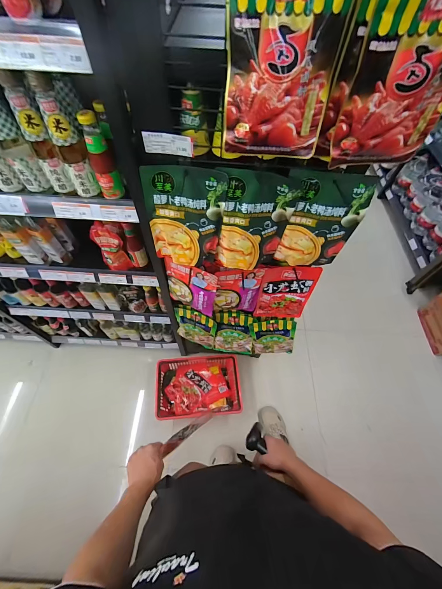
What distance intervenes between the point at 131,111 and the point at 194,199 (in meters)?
0.19

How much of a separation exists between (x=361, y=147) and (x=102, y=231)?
668 millimetres

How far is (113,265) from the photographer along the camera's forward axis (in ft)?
2.76

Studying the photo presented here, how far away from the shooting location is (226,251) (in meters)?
0.66

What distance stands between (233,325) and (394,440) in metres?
1.51

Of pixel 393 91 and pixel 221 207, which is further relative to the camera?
pixel 221 207

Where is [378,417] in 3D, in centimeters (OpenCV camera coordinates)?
(109.4, 85.7, 178.2)

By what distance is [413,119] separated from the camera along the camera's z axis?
0.36 meters

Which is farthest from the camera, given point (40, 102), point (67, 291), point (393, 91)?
point (67, 291)

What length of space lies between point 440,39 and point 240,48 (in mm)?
226

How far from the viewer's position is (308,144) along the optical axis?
1.322 feet

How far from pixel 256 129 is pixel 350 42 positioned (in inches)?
5.62

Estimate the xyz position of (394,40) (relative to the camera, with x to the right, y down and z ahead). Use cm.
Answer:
(19.7, -28.8, 29.3)

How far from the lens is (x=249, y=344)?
111.9 centimetres

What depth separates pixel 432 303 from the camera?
1.62 m

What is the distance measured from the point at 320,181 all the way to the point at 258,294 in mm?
417

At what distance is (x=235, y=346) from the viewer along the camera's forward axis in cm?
110.0

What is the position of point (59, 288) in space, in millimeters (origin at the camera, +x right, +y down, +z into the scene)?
(-655, -24, 1008)

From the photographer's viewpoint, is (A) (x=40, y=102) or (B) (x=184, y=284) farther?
(B) (x=184, y=284)

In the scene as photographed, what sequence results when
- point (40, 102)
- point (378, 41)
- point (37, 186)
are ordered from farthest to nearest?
point (37, 186), point (40, 102), point (378, 41)

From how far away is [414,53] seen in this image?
0.996 feet

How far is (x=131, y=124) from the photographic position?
1.478ft

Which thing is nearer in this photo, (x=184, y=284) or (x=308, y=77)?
(x=308, y=77)
